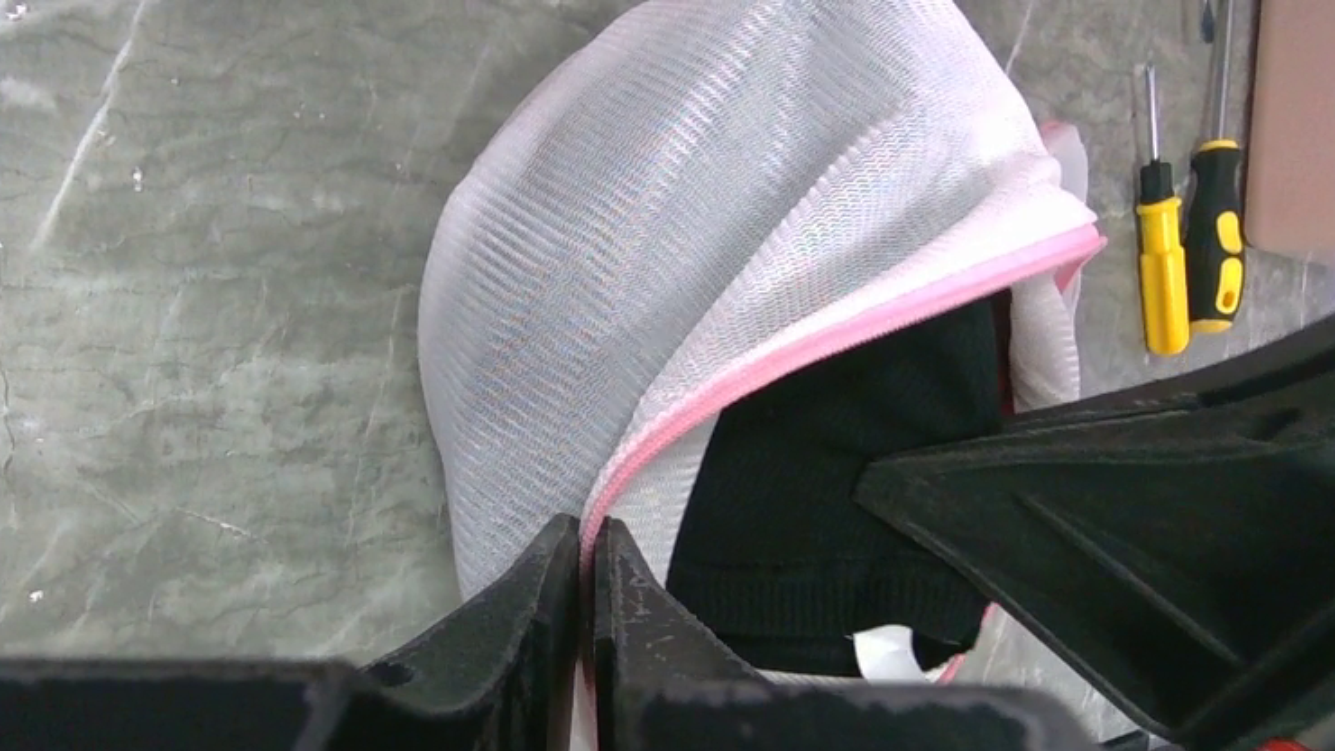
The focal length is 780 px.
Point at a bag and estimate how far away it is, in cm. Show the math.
Position in the image: (708, 217)
Edge pixels: (437, 443), (982, 42)
Span in the image = √((982 − 437)² + (443 − 42)²) = 677 px
Real span ≈ 15.1 cm
Depth = focal length × real span / span in the image = 780 × 15.1 / 677 = 17.4 cm
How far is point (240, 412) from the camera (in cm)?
18.1
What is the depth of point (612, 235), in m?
0.158
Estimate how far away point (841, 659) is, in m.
0.181
